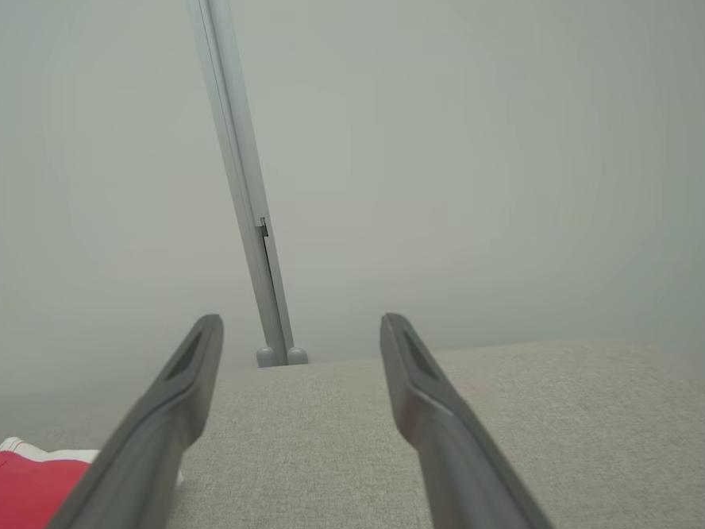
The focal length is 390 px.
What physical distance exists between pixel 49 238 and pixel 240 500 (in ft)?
2.361

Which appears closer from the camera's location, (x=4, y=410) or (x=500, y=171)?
(x=4, y=410)

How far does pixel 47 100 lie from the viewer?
24.99 inches

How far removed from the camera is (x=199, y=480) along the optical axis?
0.923 feet

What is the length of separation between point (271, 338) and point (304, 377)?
359 millimetres

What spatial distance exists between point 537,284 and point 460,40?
0.403m

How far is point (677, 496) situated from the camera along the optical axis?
25.4 cm

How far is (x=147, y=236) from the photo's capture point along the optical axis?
0.706 meters

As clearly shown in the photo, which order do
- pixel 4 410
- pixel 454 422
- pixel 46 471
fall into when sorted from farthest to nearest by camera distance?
pixel 4 410 → pixel 46 471 → pixel 454 422

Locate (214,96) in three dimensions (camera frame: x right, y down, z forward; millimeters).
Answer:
(-227, -277, 638)

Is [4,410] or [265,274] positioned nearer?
[4,410]

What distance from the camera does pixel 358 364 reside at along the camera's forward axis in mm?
458

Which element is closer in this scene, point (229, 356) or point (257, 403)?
point (257, 403)

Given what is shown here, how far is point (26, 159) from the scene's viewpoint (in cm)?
66.2

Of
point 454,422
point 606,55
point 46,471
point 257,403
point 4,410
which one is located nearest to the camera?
point 454,422

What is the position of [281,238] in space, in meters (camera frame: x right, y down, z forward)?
(-0.127, -0.046, 0.695)

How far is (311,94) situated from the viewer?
62.6 cm

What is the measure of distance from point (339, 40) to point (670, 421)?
595 millimetres

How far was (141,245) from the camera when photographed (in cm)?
71.2

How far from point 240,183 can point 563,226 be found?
53.6 cm

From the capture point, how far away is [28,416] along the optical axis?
15.68 inches

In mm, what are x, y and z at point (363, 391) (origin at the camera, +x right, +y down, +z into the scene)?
(10, 127, 391)

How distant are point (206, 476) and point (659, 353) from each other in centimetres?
45.1
